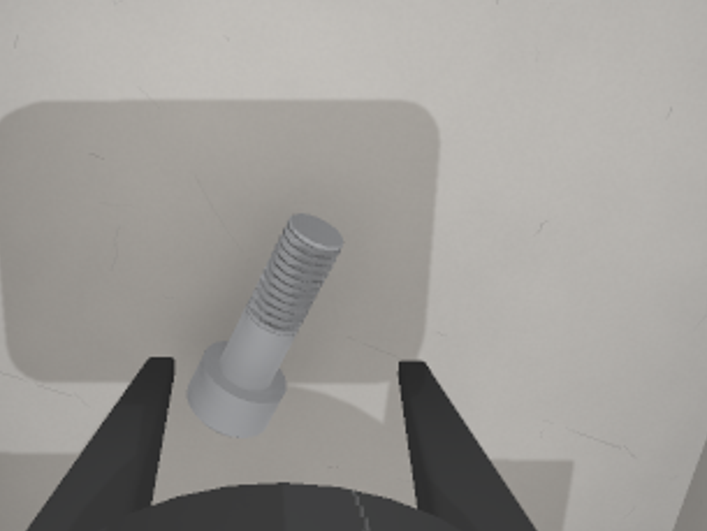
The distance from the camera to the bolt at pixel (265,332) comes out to 15 cm.
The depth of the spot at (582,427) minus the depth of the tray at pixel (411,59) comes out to 4 cm.
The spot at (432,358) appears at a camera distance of 17 cm.
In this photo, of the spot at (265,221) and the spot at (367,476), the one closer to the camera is the spot at (265,221).
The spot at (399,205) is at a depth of 16 cm.
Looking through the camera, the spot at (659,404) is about 18 cm away.
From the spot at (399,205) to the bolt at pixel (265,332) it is 3 cm.
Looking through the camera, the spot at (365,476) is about 18 cm away.
